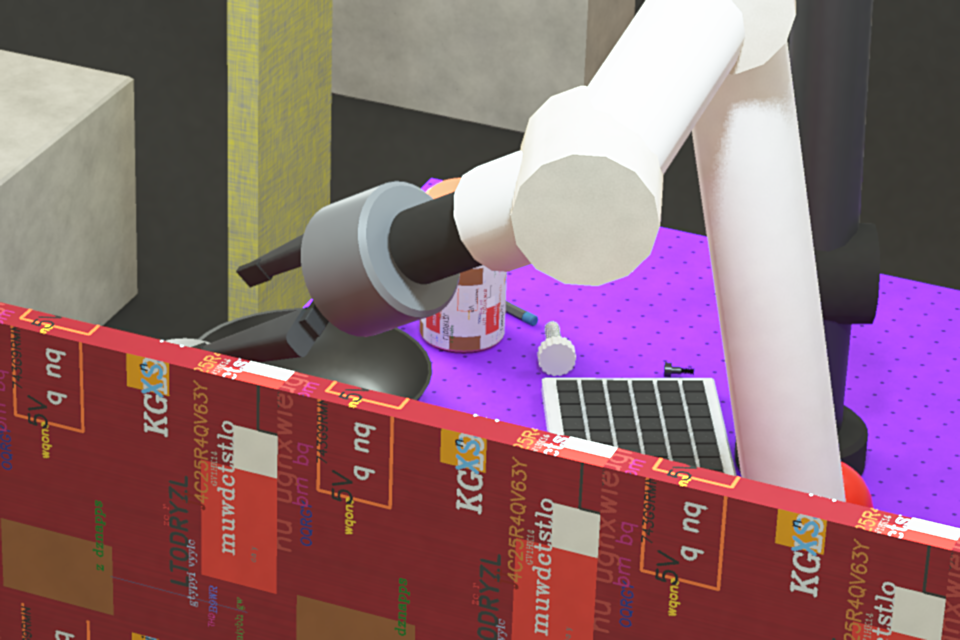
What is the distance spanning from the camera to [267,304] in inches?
159.08

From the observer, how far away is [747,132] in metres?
1.801

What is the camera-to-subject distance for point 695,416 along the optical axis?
8.124ft

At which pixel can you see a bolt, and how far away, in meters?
[556,352], 2.546 meters

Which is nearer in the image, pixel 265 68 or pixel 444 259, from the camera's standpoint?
pixel 444 259

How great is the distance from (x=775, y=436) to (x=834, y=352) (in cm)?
50.1

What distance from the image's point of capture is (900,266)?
4.384m

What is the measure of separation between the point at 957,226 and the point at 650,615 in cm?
287.9

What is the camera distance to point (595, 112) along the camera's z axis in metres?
1.702

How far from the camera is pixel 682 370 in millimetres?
2556

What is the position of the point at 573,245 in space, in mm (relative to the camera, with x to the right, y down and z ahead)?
(47, -37, 1683)

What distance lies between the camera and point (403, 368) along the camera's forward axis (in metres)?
2.513

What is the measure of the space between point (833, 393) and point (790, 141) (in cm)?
60.7

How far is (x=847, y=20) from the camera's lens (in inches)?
90.50

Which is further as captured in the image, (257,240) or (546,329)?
(257,240)

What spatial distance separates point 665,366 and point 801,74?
323 millimetres

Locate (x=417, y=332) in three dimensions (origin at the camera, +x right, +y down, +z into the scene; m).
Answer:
(-0.049, 0.010, 2.609)

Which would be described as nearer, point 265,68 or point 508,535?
point 508,535
